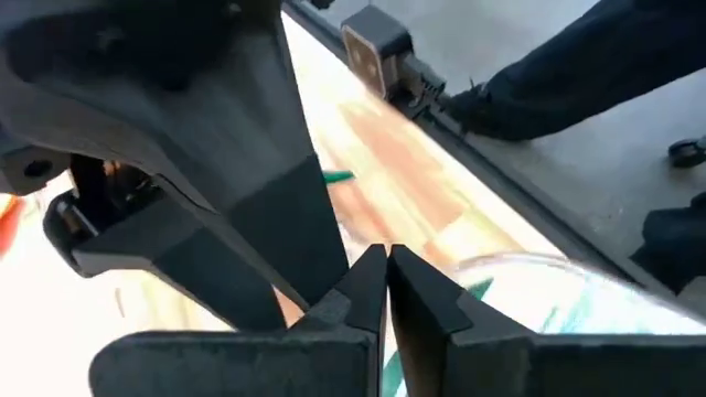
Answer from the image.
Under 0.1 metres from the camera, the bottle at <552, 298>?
No.
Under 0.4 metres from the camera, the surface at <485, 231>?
Yes.
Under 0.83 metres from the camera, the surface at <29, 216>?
Yes.
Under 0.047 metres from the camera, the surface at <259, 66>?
No.
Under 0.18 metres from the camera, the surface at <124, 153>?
Yes.
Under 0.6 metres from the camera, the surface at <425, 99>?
Yes.
